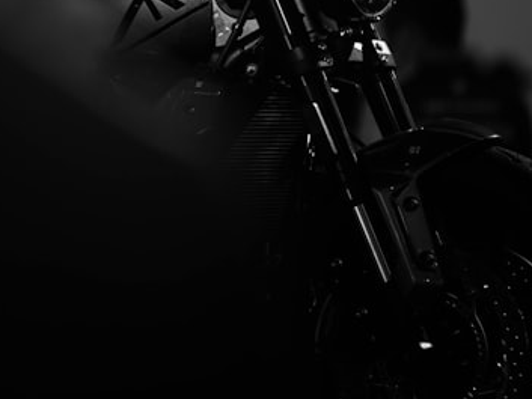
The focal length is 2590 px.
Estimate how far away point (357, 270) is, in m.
3.594
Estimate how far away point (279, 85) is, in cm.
382.3
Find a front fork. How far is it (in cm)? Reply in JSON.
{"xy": [383, 97], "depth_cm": 389.1}
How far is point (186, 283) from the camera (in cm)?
206.4
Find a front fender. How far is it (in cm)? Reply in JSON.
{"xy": [421, 152], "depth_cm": 359.5}
